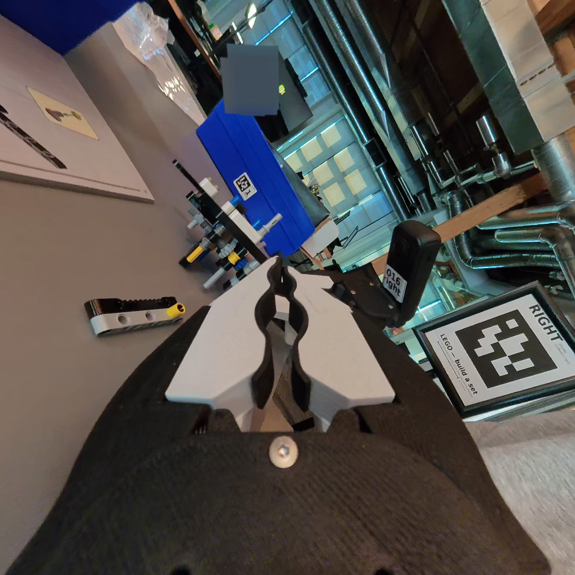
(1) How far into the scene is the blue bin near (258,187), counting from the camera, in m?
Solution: It's roughly 0.443 meters from the lens.
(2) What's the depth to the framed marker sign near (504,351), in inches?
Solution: Close to 23.8 inches.
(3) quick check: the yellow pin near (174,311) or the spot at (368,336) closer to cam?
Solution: The closer one is the spot at (368,336).
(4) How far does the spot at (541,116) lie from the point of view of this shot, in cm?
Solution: Close to 188.2 centimeters.
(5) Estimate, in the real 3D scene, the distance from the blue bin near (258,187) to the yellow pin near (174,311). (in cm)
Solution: About 35.7 centimeters.
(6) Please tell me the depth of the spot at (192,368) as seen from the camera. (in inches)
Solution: 2.8 inches.
